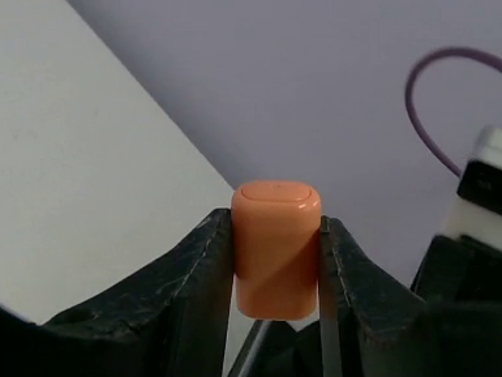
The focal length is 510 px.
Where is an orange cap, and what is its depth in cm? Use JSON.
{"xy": [277, 215], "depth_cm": 13.1}
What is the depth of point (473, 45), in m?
0.67
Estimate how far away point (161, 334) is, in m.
0.07
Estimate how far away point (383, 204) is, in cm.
78.7
